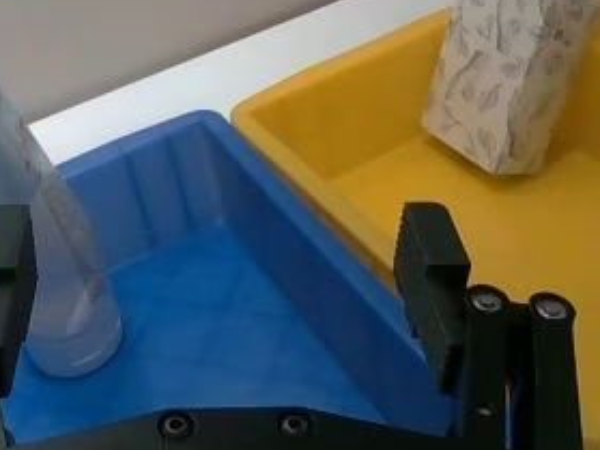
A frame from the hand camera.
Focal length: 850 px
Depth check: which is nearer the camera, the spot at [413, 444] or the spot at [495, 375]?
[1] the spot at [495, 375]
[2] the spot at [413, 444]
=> 2
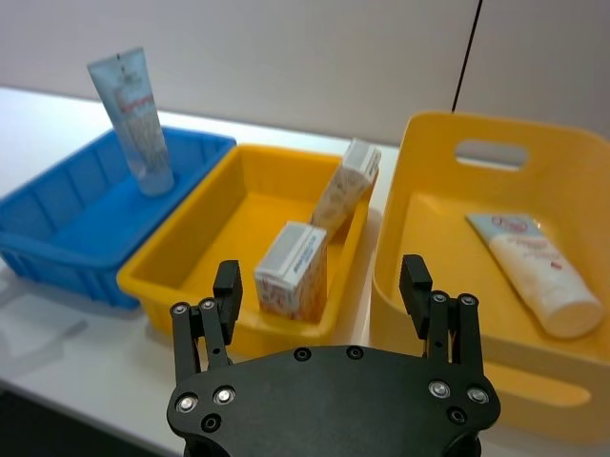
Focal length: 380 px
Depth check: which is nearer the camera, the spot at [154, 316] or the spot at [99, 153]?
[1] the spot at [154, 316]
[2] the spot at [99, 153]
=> 1
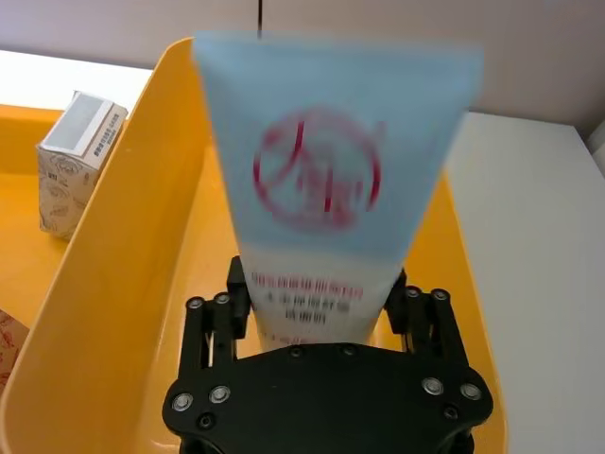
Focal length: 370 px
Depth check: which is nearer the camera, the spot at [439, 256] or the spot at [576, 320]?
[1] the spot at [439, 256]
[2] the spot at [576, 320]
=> 1
